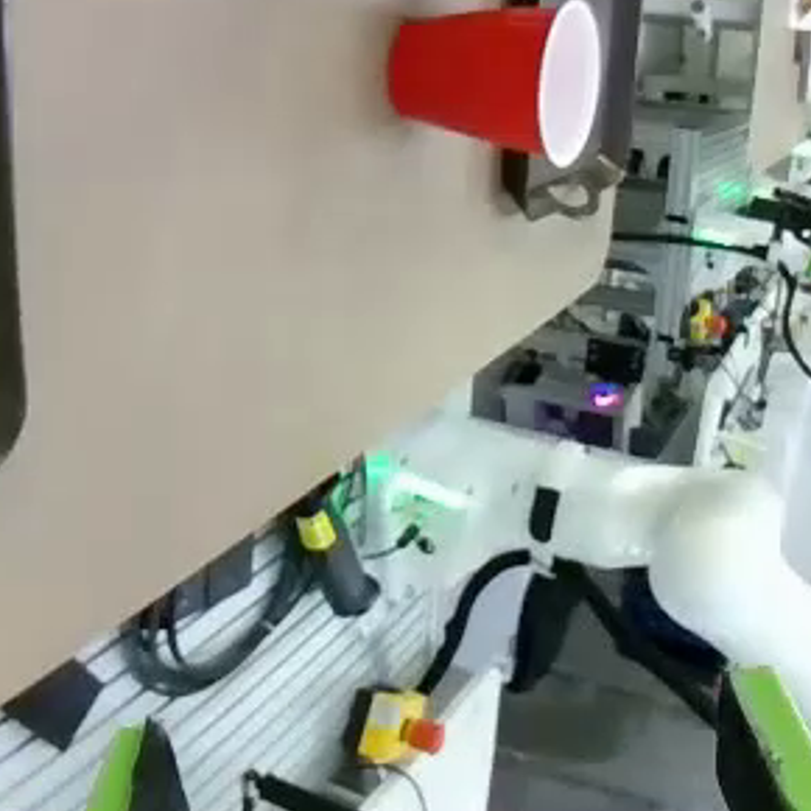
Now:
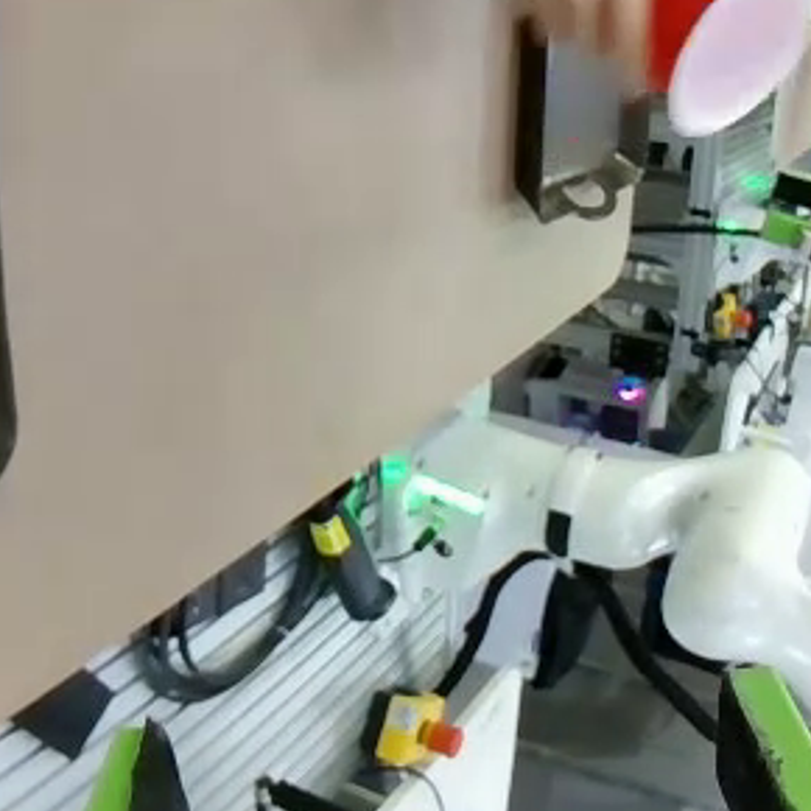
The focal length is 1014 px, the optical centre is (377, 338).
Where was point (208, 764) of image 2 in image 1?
[193, 760]
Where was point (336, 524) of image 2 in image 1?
[322, 519]
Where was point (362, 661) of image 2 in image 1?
[344, 658]
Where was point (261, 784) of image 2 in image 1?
[248, 778]
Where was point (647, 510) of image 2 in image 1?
[628, 509]
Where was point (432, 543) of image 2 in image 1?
[415, 540]
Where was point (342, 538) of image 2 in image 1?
[328, 533]
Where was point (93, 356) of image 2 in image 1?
[96, 340]
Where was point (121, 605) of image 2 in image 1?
[118, 590]
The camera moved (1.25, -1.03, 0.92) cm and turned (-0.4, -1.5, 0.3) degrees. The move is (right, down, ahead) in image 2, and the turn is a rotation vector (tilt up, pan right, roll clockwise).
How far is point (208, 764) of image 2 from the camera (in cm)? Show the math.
In image 1: (193, 760)
Lens distortion: too large to triangulate
Depth: about 101.8 cm
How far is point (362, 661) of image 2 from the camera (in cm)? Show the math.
In image 1: (344, 658)
Lens distortion: too large to triangulate
Depth: about 134.4 cm
